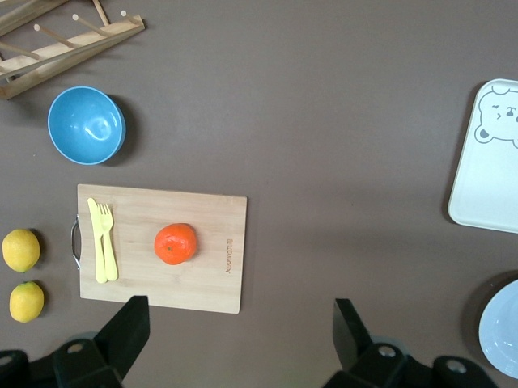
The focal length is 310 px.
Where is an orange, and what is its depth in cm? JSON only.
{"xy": [175, 242], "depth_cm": 55.4}
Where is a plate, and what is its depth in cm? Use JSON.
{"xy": [498, 321], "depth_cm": 60.6}
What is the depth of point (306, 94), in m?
0.57
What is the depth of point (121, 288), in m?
0.63
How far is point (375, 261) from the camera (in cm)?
61.3
